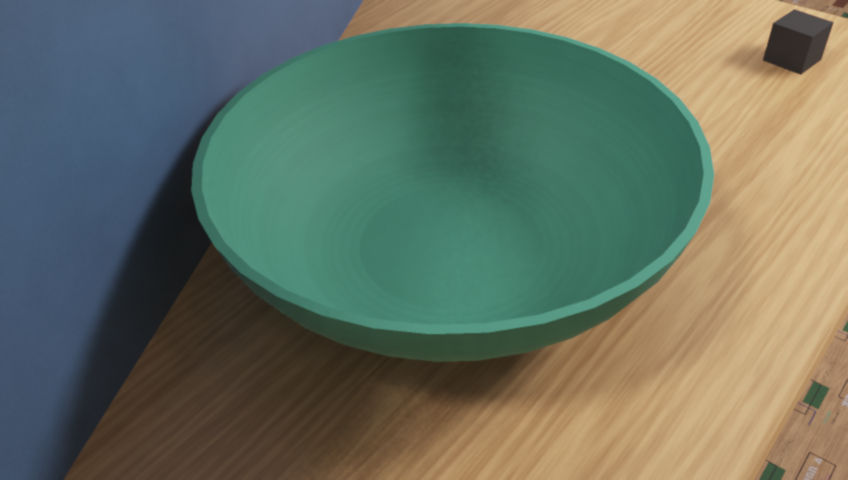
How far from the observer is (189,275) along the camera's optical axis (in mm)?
276

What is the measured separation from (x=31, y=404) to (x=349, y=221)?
0.401ft

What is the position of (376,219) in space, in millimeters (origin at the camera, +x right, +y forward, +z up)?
(-17, 290, 7)

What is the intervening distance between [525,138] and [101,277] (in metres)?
0.161

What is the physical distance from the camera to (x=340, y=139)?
304 mm

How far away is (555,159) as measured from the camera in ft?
0.983

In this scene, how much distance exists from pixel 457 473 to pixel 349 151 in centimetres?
13.6

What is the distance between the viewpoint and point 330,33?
38.6 cm

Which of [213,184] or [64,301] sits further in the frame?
[213,184]

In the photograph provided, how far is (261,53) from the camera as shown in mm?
311

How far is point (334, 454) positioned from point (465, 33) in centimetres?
16.8

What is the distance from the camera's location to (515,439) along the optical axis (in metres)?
0.224

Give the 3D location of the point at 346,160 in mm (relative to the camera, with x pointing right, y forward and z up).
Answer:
(-29, 303, 30)

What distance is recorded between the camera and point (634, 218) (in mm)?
265

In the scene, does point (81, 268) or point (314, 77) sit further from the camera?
point (314, 77)

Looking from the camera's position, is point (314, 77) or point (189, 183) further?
point (314, 77)

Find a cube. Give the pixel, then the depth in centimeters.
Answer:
(797, 41), 35.3 centimeters

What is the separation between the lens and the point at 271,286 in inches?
8.12
